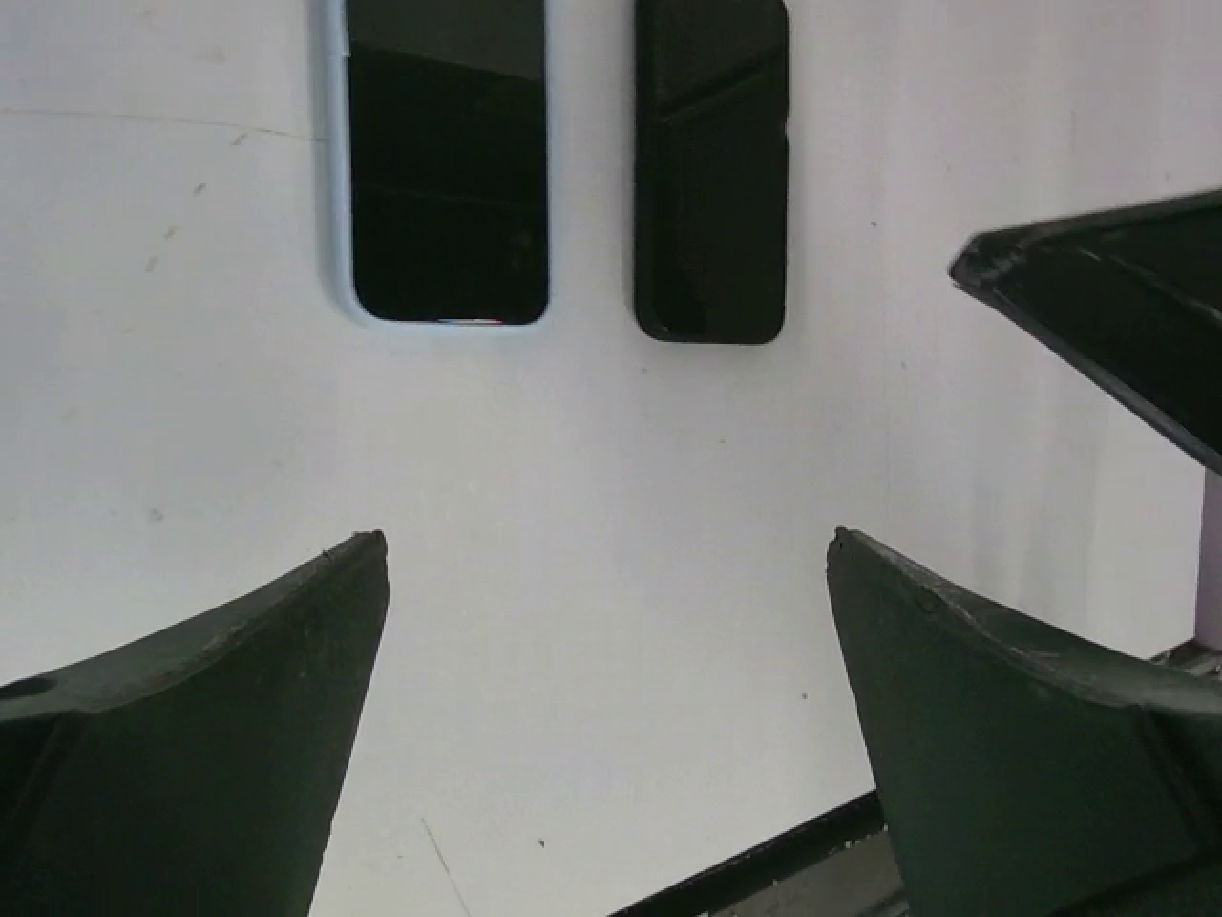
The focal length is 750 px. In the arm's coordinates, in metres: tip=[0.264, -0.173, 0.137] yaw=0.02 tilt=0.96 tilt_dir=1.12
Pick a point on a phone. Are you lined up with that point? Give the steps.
Phone: at (440, 81)
Going straight down, the gripper lands at: (410, 497)
Offset right in the picture ≈ 0.008 m
Offset up in the picture ≈ 0.136 m
Picture right, in the arm's axes = (cos(yaw), sin(yaw)) = (cos(0.02), sin(0.02)) = (1.000, 0.020)
Picture up, in the arm's axes = (-sin(yaw), cos(yaw)) = (-0.020, 1.000)
Move = offset right × picture right + offset up × picture up = 0.008 × (1.000, 0.020) + 0.136 × (-0.020, 1.000) = (0.005, 0.136) m
Goal = tip + move = (0.264, -0.173) + (0.005, 0.136) = (0.269, -0.037) m
Length of the move = √(0.005² + 0.136²) = 0.136 m
Lined up (within 0.02 m)? 0.136 ≥ 0.02, so no
